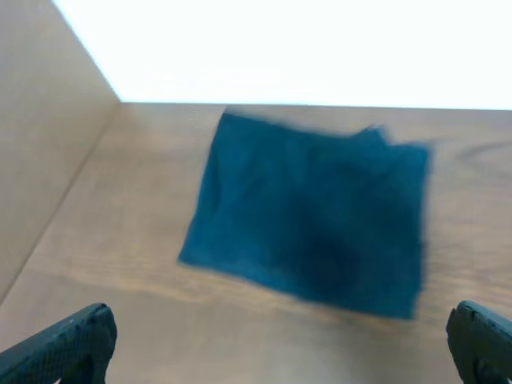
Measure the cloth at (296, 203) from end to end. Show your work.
Real span ≈ 27.9 cm
Edges: (202, 183), (420, 231)
Apparent span = √((420 − 202)² + (231 − 183)²) = 223 px
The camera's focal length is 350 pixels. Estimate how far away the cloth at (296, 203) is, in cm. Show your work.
Distance = focal length × real span / apparent span = 350 × 27.9 / 223 = 43.8 cm
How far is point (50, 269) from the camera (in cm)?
49.9
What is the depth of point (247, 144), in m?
0.45
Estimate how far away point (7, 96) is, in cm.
45.7
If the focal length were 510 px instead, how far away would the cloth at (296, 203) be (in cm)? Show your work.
Distance = focal length × real span / apparent span = 510 × 27.9 / 223 = 63.8 cm
